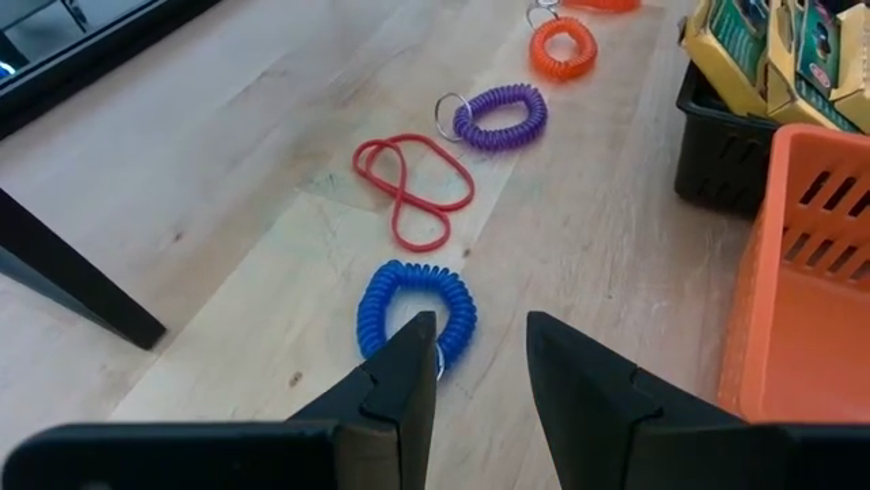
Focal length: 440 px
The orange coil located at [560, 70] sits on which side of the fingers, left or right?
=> Right
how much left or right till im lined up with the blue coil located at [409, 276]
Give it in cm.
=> Left: 2.2 centimetres
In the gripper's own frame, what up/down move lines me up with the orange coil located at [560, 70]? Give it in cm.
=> Up: 6.6 centimetres
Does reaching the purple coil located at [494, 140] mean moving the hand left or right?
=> Right
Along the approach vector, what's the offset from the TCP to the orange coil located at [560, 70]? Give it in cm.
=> 18.6 centimetres
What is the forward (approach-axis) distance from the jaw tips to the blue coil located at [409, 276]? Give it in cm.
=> 6.4 centimetres
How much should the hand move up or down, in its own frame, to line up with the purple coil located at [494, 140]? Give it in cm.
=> Up: 3.0 centimetres
